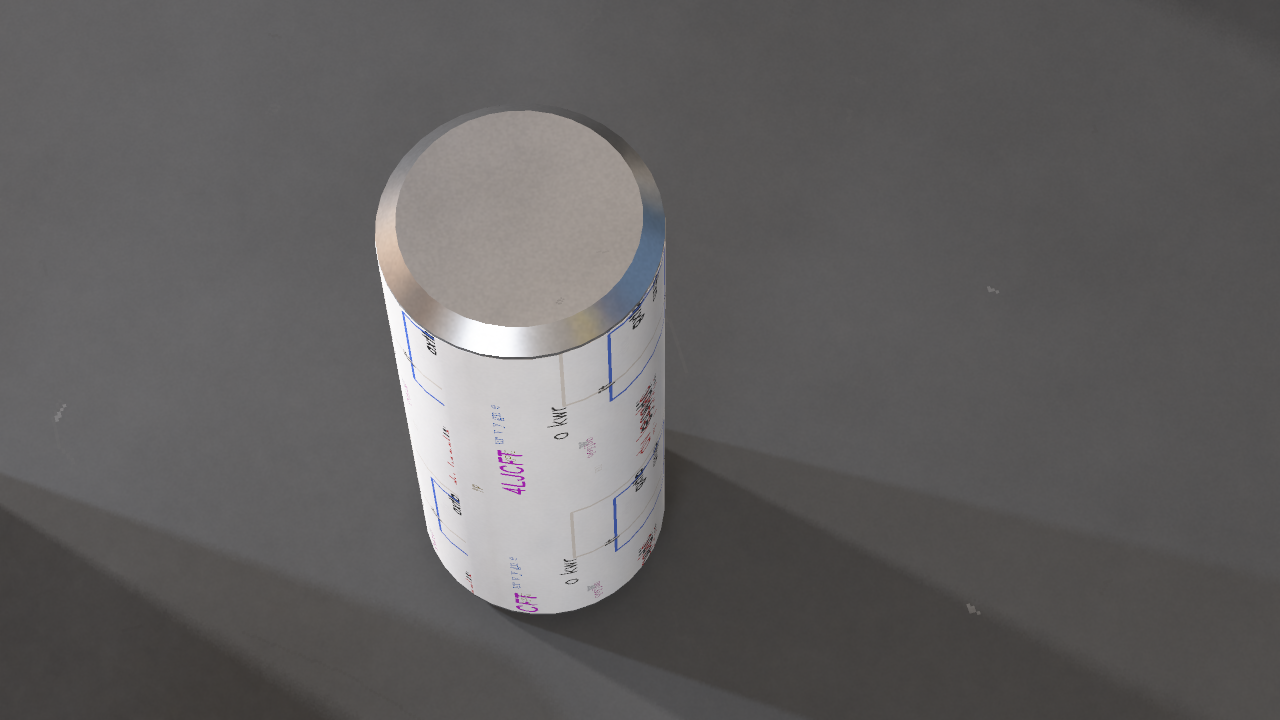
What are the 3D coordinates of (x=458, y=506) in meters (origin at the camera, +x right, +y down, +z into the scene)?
(-0.037, 0.030, 0.583)

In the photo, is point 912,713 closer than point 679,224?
Yes

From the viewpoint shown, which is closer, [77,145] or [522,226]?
[522,226]

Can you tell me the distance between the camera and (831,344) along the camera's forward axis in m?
0.658

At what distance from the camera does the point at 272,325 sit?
0.661m

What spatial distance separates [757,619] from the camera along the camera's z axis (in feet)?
2.060

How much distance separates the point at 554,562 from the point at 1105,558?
4.96 inches

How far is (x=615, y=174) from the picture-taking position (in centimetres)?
52.3

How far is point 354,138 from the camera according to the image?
0.683 metres

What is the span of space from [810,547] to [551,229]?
144 mm

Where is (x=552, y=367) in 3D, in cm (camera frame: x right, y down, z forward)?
(-1.6, 0.1, 51.6)

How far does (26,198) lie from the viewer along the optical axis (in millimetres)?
676

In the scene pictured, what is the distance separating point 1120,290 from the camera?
66.3 cm

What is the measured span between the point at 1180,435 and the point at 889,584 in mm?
76

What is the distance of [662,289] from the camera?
53.3cm

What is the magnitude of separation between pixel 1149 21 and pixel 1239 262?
0.068 meters

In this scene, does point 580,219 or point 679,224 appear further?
point 679,224
